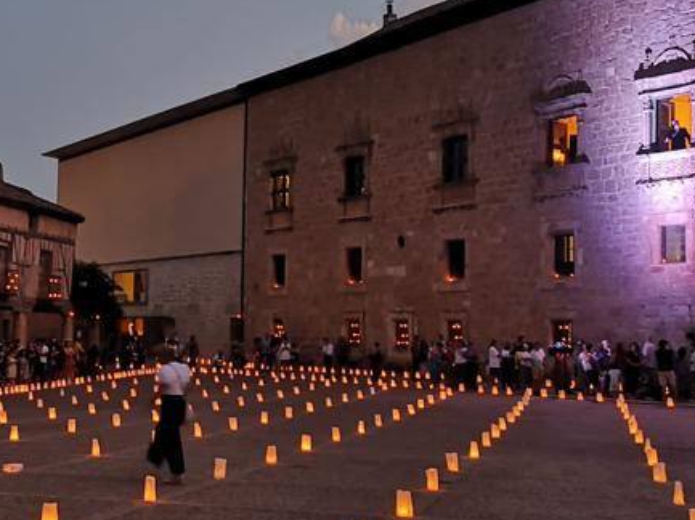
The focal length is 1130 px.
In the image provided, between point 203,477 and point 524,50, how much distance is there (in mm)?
27295

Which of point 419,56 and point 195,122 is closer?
point 419,56

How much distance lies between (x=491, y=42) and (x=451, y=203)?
5.69 m

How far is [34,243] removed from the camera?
148ft

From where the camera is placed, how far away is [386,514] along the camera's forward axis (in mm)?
11157

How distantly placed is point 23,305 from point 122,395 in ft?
50.9

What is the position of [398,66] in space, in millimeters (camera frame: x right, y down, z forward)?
(1876, -7344, 43546)

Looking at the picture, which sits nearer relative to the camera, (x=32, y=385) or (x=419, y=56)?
(x=32, y=385)

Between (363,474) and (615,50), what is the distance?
23681mm

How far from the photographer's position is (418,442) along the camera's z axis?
18.7 meters

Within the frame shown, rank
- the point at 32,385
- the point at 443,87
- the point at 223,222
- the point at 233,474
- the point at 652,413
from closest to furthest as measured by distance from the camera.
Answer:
the point at 233,474 < the point at 652,413 < the point at 32,385 < the point at 443,87 < the point at 223,222

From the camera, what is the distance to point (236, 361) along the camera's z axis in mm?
49755

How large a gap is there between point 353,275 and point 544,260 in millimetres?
10171

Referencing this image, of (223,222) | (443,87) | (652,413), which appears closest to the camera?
(652,413)

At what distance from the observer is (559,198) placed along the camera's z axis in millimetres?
36550

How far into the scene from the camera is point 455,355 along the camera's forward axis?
128ft

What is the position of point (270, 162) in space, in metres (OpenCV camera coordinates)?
(-3.45, -4.31, 50.26)

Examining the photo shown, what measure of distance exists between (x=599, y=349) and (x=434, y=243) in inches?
345

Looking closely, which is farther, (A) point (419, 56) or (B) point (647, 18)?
(A) point (419, 56)

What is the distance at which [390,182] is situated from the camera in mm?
43546

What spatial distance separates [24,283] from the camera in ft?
144

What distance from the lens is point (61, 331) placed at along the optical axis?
161ft

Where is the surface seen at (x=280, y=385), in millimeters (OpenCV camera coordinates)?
(-2146, 3932, 35609)
